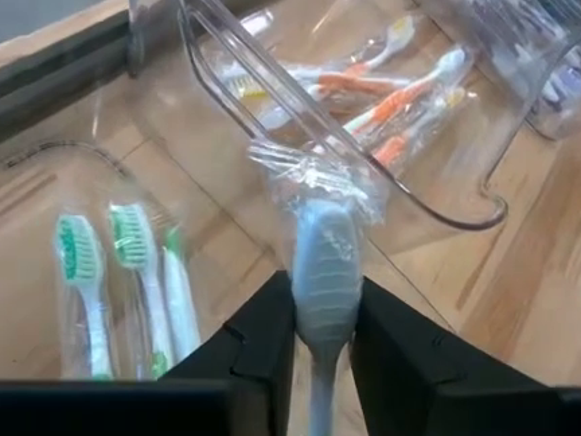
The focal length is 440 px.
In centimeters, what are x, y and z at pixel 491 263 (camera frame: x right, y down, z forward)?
(13.4, 3.0, 29.3)

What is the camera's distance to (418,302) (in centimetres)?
25.4

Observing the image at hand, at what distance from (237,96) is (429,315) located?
16.3cm

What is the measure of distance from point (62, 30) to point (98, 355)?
151 millimetres

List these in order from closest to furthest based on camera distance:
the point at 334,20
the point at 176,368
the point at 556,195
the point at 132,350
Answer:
1. the point at 176,368
2. the point at 132,350
3. the point at 334,20
4. the point at 556,195

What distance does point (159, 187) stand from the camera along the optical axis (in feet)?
0.690

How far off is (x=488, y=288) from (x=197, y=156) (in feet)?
0.660

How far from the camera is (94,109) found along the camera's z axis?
8.33 inches

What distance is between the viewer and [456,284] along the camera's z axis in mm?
272

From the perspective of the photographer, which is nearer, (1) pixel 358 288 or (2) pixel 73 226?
(1) pixel 358 288

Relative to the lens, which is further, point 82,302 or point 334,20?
point 334,20

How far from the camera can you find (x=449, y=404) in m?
0.053

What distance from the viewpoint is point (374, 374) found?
0.079 m

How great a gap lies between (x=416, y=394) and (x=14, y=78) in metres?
0.205

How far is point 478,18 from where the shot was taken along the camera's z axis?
1.228 ft

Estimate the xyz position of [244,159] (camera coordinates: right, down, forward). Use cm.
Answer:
(-2.5, -3.2, 23.7)

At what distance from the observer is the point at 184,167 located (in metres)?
0.221

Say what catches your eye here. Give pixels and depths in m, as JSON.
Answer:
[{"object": "wrapped toothbrush", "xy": [324, 269], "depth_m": 0.088}]
